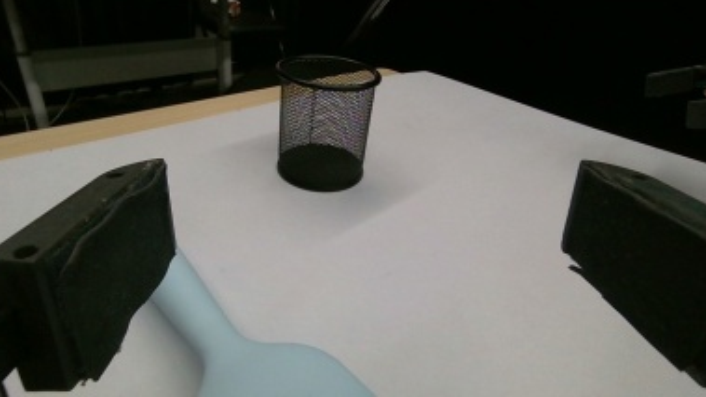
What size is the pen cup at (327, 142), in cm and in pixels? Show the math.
Physical size: about 12.7 cm
Opposite edges: (327, 56), (327, 191)
Size in the image = 191 - 56 = 135 px
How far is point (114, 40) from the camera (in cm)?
179.3
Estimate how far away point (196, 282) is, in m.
0.23
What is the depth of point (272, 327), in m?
0.23
